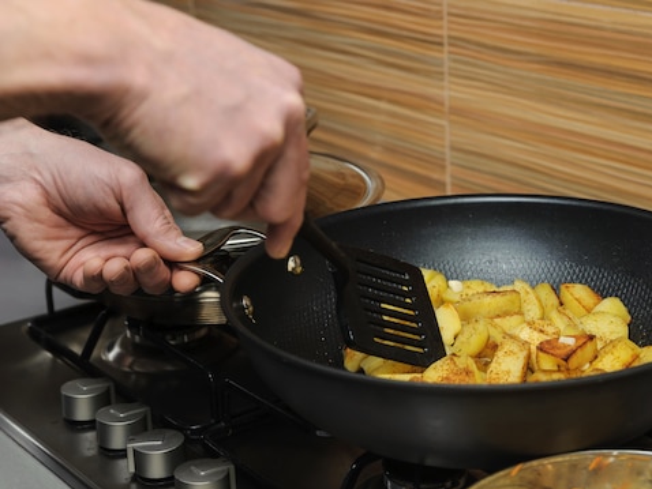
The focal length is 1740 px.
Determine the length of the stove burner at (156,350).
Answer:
About 9.1 cm.
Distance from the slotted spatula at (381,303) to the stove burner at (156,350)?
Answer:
About 23.0 cm.
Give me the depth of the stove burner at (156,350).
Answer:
About 119.8 cm.
